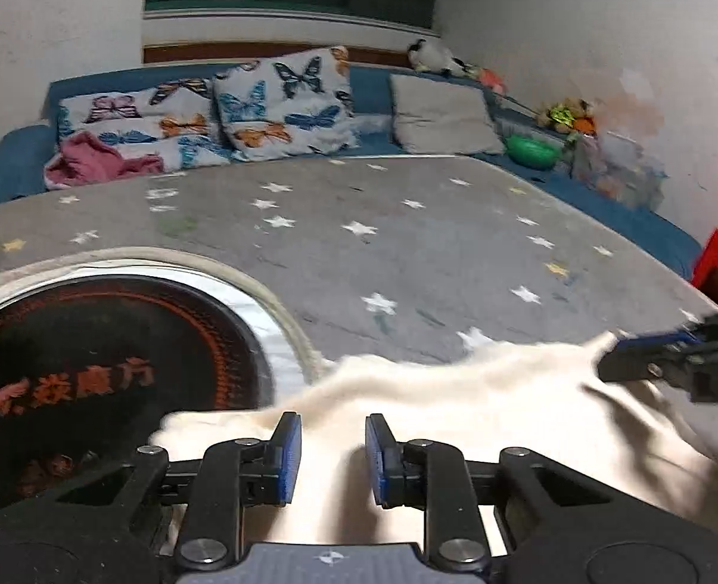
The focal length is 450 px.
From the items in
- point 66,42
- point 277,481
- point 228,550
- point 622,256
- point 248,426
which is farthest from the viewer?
point 66,42

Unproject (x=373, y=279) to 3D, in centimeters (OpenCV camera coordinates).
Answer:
(1.0, -0.9, 32.5)

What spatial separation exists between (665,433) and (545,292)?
174 millimetres

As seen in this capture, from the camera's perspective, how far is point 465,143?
2058mm

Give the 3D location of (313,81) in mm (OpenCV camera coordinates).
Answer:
(-183, -893, 1727)

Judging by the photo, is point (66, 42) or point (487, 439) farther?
point (66, 42)

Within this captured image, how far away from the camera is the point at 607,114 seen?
6.237 ft

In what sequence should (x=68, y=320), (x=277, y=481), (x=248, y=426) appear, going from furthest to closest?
(x=68, y=320) → (x=248, y=426) → (x=277, y=481)

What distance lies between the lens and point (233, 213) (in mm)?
397

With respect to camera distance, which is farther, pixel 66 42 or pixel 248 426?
pixel 66 42

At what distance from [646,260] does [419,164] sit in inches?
13.20

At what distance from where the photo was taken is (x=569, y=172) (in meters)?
1.970

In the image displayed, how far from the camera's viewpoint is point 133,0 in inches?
53.37

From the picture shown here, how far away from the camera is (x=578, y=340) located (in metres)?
0.293

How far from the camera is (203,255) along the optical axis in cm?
32.7

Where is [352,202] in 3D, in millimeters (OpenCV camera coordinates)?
(-6, -92, 451)

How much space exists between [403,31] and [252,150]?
1.650m

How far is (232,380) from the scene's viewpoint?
0.744 feet

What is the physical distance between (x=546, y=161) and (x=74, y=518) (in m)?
2.245

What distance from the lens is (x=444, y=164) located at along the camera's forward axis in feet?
2.085

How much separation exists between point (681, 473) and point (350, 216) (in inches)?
13.59

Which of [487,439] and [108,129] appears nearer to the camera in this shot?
[487,439]

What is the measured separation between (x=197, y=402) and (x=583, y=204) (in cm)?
177.3
